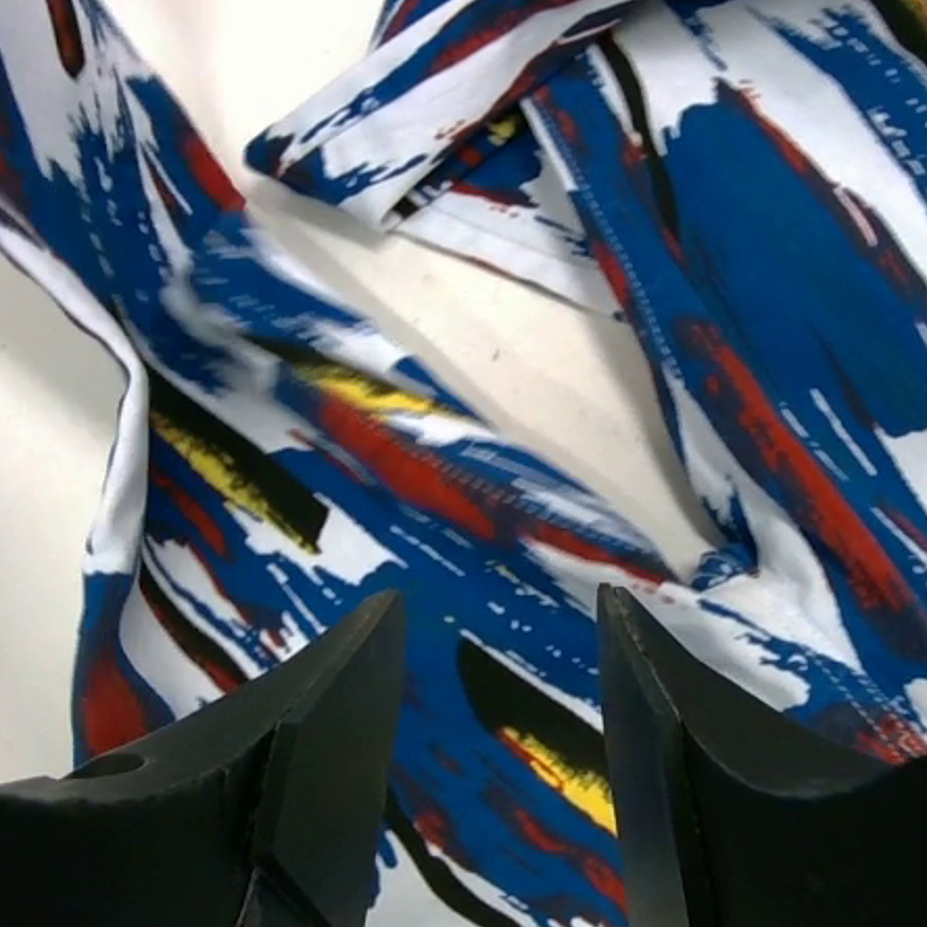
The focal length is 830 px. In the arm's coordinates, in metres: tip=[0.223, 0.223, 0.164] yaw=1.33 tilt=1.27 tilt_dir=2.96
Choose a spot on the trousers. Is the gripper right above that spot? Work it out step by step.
Trousers: pixel (794, 391)
Where the gripper would land: (590, 711)
Offset right in the picture ≈ 0.076 m
Offset up in the picture ≈ 0.103 m
Picture right, in the arm's axes = (cos(yaw), sin(yaw)) = (cos(1.33), sin(1.33)) = (0.238, 0.971)
Picture up, in the arm's axes = (-sin(yaw), cos(yaw)) = (-0.971, 0.238)
Move = offset right × picture right + offset up × picture up = 0.076 × (0.238, 0.971) + 0.103 × (-0.971, 0.238) = (-0.082, 0.098) m
Target = tip + move = (0.223, 0.223) + (-0.082, 0.098) = (0.141, 0.321) m
Distance to move = √((-0.082)² + 0.098²) = 0.128 m
Lined up (within 0.02 m)? 0.128 ≥ 0.02, so no
